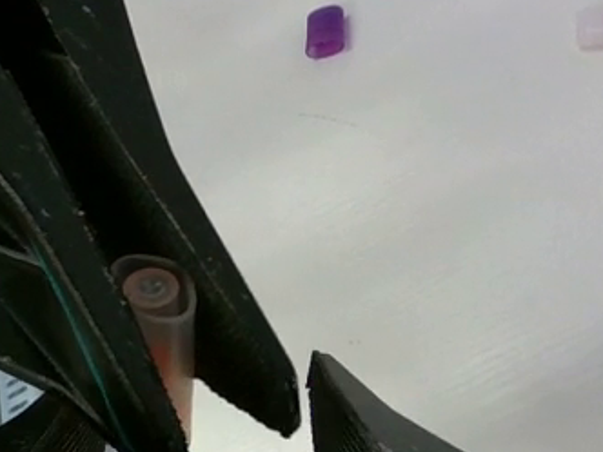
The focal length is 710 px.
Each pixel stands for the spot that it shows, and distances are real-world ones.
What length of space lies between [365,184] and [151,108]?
335 mm

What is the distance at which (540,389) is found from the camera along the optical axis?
0.348 m

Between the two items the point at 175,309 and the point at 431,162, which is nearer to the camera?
the point at 175,309

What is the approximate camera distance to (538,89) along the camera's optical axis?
0.417 meters

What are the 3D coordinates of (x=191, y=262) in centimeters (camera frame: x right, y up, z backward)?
(-1.6, -0.5, -10.0)

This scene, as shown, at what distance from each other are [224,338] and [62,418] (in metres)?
0.030

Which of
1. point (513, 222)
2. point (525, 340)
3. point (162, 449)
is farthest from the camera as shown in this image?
point (513, 222)

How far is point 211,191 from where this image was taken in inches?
19.19

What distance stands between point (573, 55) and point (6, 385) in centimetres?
42.4

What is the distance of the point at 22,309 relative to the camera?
0.364 ft

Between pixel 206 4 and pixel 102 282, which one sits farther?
pixel 206 4

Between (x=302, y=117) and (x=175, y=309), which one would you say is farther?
(x=302, y=117)

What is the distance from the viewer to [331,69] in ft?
1.601

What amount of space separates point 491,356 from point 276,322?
12.4cm

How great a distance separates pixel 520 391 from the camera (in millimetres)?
351

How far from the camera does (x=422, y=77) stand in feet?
1.489

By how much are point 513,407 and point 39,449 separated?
29.9 centimetres

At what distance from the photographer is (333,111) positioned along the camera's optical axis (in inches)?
18.59

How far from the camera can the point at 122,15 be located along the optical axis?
11.3 cm

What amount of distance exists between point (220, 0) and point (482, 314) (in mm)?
332

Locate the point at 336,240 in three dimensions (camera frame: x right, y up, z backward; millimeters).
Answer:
(20, -9, -429)

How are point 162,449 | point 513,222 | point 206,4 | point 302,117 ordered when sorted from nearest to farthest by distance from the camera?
point 162,449, point 513,222, point 302,117, point 206,4

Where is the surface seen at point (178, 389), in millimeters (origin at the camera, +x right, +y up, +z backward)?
(-18, -24, -102)
